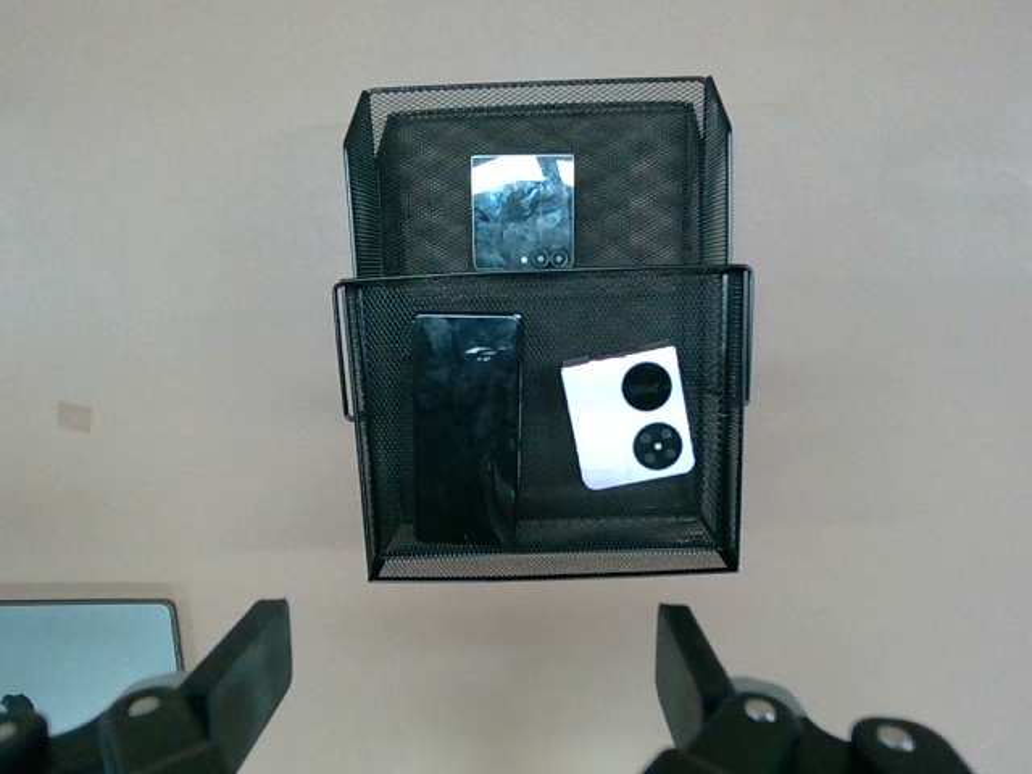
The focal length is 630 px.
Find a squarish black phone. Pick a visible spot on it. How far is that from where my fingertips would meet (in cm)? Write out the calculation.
Where the fingertips would meet: pixel (479, 616), depth ≈ 16.4 cm
Squarish black phone: pixel (463, 353), depth ≈ 40.1 cm
Ahead = object depth − fingertip depth = 40.1 − 16.4 = 23.7 cm
Right of the fingertips ≈ -2.5 cm
Down from the fingertips ≈ -8.3 cm
Total distance = √(ahead² + right² + down²) = √(23.7² + (-2.5)² + (-8.3)²) = 25.2 cm
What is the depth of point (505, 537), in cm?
42.1
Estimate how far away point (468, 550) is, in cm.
43.8
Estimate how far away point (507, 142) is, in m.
0.51
